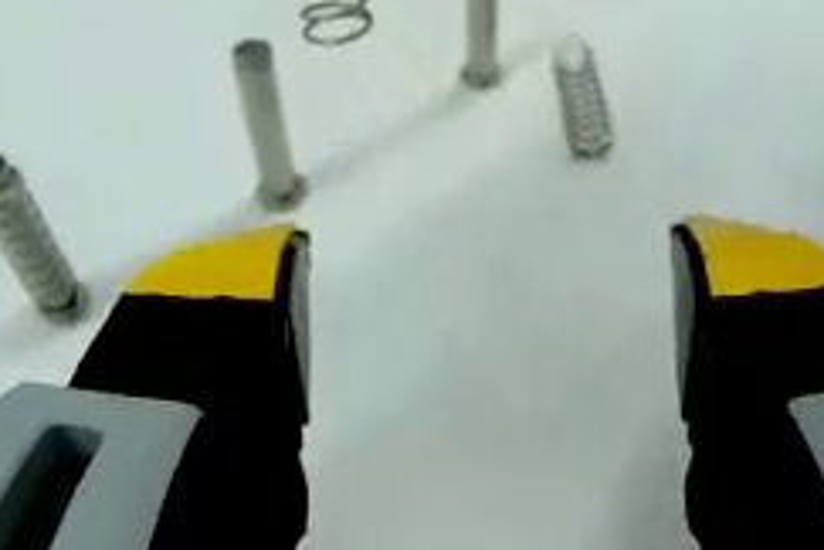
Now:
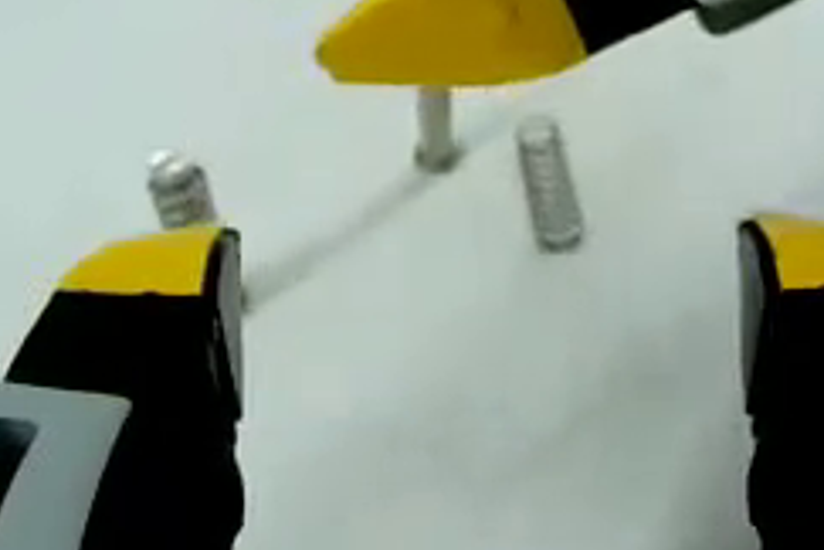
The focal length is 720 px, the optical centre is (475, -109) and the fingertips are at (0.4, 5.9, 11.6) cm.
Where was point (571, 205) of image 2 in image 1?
[602, 118]
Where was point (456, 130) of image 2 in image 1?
[499, 53]
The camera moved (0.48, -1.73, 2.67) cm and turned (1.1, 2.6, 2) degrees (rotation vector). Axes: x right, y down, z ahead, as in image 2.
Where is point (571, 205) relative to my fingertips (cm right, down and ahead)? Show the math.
In image 1: (602, 118)
Lens distortion: too large to triangulate
Depth: about 21.1 cm
Right of the camera: about 3.1 cm
Down from the camera: about 9.9 cm
Offset = (right, down, depth) - fingertips = (3.1, 9.9, 21.1) - (0.4, 5.9, 11.6) = (2.7, 4.0, 9.5) cm
Between the fingers? no
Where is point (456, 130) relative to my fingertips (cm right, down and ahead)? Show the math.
In image 1: (499, 53)
Lens distortion: too large to triangulate
Depth: about 25.7 cm
Right of the camera: about -0.7 cm
Down from the camera: about 8.9 cm
Offset = (right, down, depth) - fingertips = (-0.7, 8.9, 25.7) - (0.4, 5.9, 11.6) = (-1.1, 3.0, 14.1) cm
Between the fingers? no
